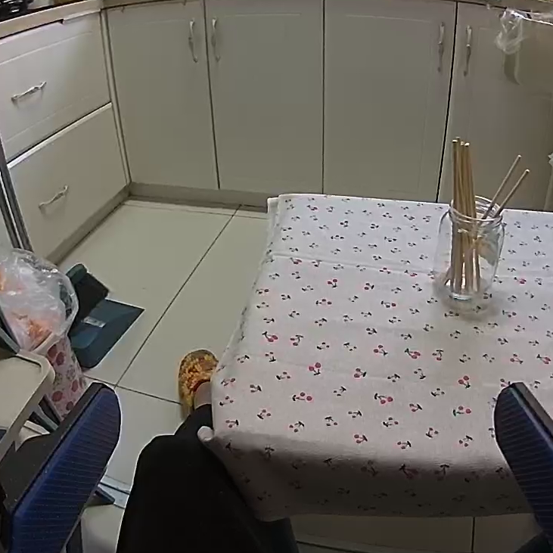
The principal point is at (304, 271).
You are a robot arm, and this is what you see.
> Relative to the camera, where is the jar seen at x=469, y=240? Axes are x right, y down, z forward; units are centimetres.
(19.9, -2.0, 54.0)
